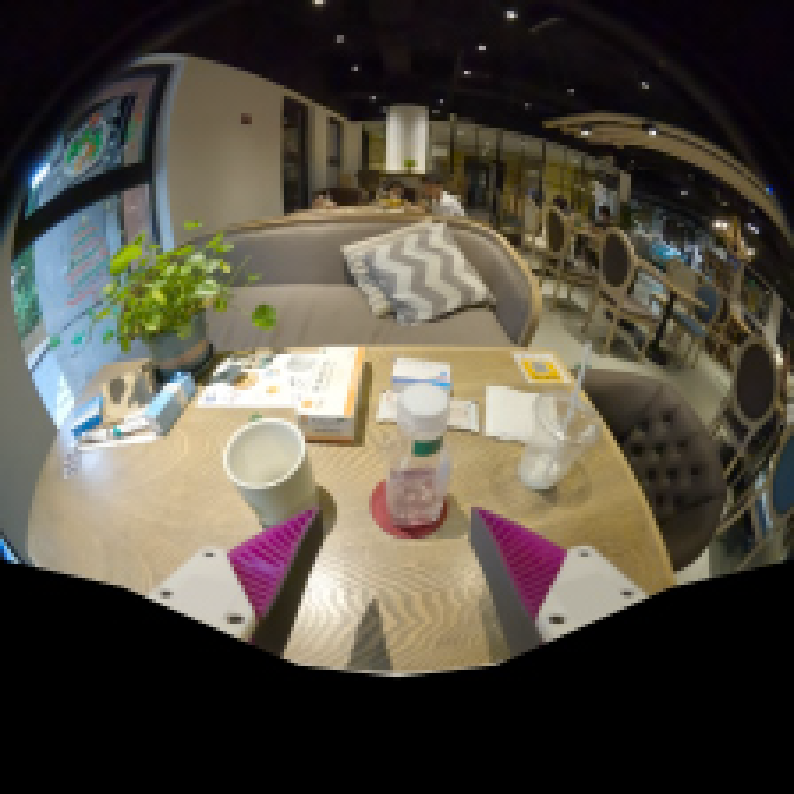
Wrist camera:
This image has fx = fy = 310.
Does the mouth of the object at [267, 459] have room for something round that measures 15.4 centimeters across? no
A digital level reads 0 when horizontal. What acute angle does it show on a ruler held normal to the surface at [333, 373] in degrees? approx. 88°
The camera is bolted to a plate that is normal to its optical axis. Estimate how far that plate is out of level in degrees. approx. 48°
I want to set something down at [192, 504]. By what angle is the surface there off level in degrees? approx. 0°
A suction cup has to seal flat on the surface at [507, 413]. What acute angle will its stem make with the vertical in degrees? approx. 1°
